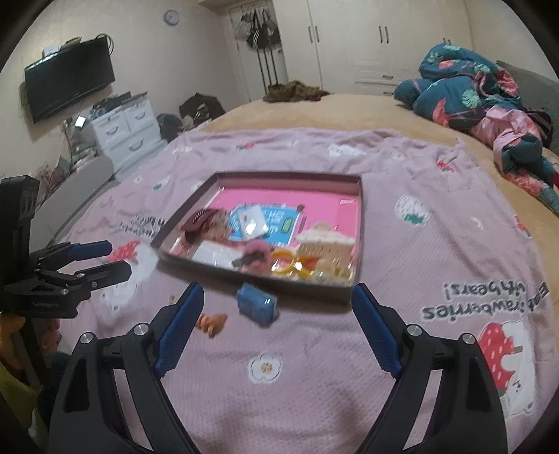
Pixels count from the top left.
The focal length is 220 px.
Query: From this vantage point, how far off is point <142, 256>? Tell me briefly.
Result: About 0.336 m.
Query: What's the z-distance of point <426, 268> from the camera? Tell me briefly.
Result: It's about 0.223 m away.
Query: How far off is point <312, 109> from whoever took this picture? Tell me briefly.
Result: Somewhere near 0.975 m.
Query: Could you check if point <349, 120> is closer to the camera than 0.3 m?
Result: No.
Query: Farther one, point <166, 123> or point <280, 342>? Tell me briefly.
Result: Point <166, 123> is deeper.
